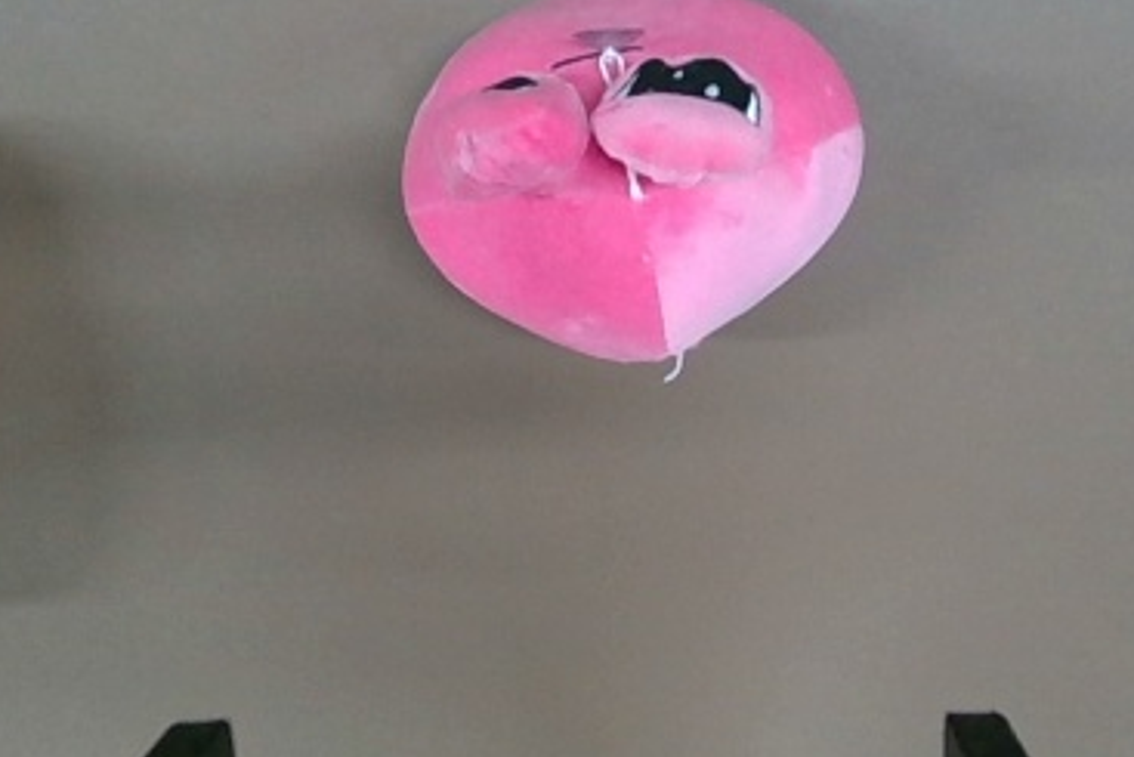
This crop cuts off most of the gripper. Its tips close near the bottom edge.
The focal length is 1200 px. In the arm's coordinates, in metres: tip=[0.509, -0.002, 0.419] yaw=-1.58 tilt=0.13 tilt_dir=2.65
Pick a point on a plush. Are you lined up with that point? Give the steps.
Plush: pixel (634, 156)
Going straight down, the gripper lands at: (681, 285)
Offset right in the image ~ -0.012 m
Offset up in the image ~ 0.052 m
Image right, in the arm's axes = (cos(yaw), sin(yaw)) = (cos(-1.58), sin(-1.58)) = (-0.009, -1.000)
Image up, in the arm's axes = (-sin(yaw), cos(yaw)) = (1.000, -0.009)
Move = offset right * image right + offset up * image up = -0.012 * (-0.009, -1.000) + 0.052 * (1.000, -0.009) = (0.052, 0.012) m
Target = tip + move = (0.509, -0.002) + (0.052, 0.012) = (0.561, 0.010) m
Length of the move = sqrt(0.052**2 + 0.012**2) = 0.053 m
Lined up (within 0.02 m)? 0.053 >= 0.02, so no
